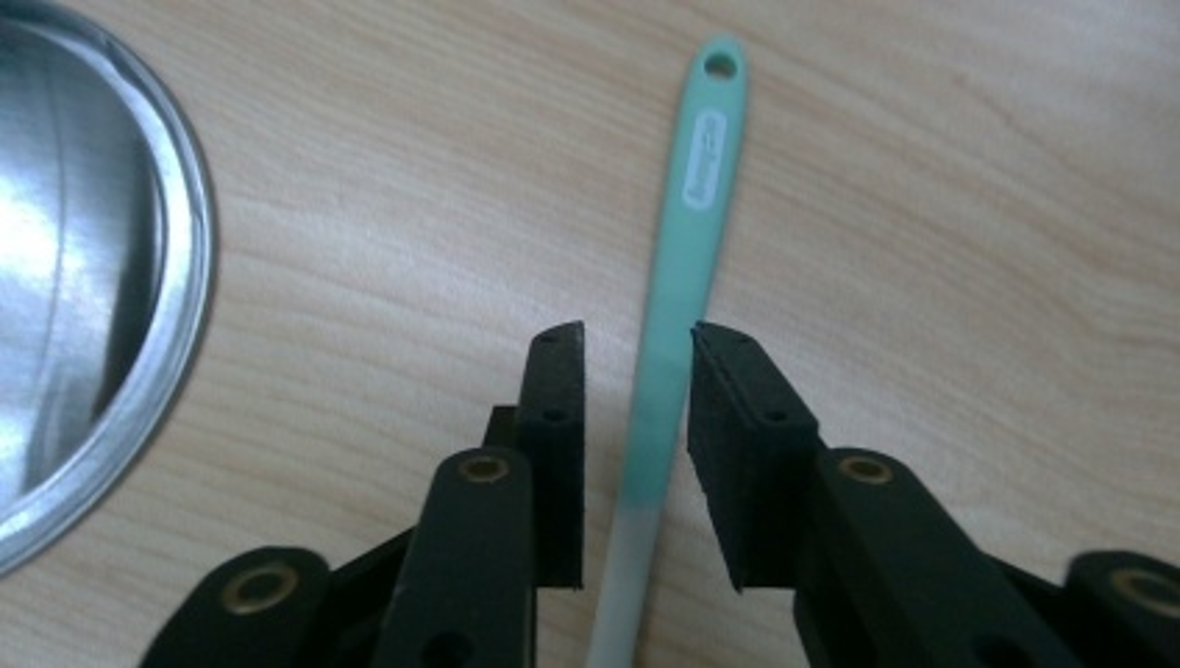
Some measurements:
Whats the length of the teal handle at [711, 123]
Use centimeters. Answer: 10.9 cm end to end.
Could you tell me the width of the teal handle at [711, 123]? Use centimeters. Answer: Somewhere near 1.2 cm.
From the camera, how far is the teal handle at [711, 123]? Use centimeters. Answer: Roughly 13.8 cm.
